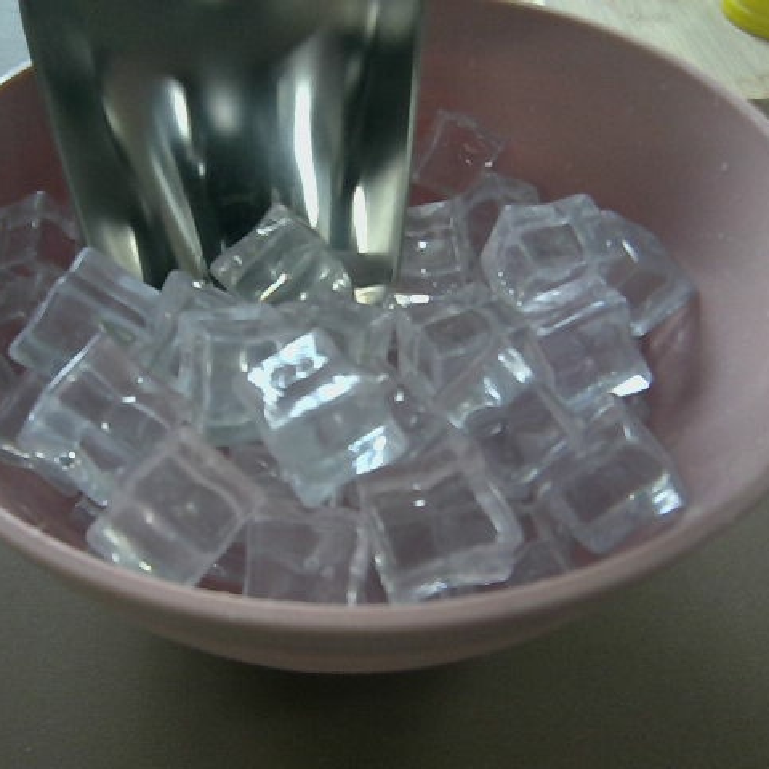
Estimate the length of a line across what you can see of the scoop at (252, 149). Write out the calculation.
Actual size ≈ 8.6 cm
Endpoints: (58, 149), (409, 149)
Apparent size = 409 − 58 = 351 px
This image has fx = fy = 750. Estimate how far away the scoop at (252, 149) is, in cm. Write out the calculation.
Depth = focal length × actual size ÷ apparent size = 750 × 8.6 ÷ 351 = 18.4 cm
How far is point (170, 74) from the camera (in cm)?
17.1
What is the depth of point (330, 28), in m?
0.171
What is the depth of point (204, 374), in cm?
15.5
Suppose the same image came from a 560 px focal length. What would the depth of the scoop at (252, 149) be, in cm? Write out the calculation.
Depth = focal length × actual size ÷ apparent size = 560 × 8.6 ÷ 351 = 13.7 cm
